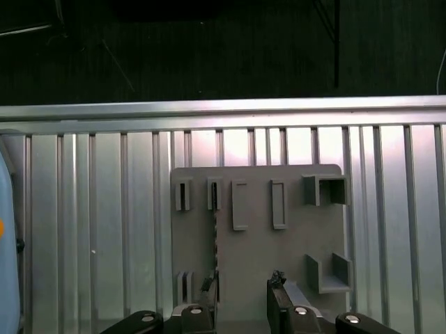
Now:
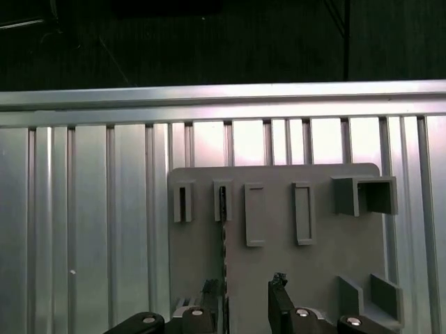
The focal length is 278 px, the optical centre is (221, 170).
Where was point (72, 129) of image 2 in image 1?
[93, 136]
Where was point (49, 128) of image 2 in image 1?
[74, 135]
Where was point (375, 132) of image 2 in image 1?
[339, 138]
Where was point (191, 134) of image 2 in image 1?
[189, 140]
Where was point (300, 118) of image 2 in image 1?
[278, 127]
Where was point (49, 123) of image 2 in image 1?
[73, 131]
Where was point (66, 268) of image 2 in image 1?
[89, 249]
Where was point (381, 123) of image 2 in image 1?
[344, 131]
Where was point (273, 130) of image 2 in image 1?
[256, 137]
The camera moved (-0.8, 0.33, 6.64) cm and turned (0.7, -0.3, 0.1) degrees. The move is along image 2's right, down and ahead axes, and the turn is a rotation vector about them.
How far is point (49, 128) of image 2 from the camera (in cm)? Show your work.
Same point in image 1: (74, 135)
Lens distortion: small
With the camera's turn undone = (74, 135) rotated by (-0.7, 0.3, -0.1) degrees = (76, 139)
Parallax in x = 76 − 49 = 27 px
Pixels from centre = 76 − 221 = -145 px
Depth = (focal length × move right − pixels from centre × move ahead) ÷ parallax = (278 × (-0.8) − (-145) × 6.64) ÷ 27 = (-222.4 − (-962.8)) ÷ 27 = 740.4 ÷ 27 = 27.4 cm
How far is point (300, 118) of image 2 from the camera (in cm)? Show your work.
Same point in image 1: (278, 127)
Lens distortion: small
With the camera's turn undone = (278, 127) rotated by (-0.7, 0.3, -0.1) degrees = (279, 130)
Parallax in x = 279 − 300 = -21 px
Pixels from centre = 279 − 221 = 58 px
Depth = (focal length × move right − pixels from centre × move ahead) ÷ parallax = (278 × (-0.8) − 58 × 6.64) ÷ (-21) = (-222.4 − 385.12) ÷ (-21) = -607.52 ÷ (-21) = 28.9 cm
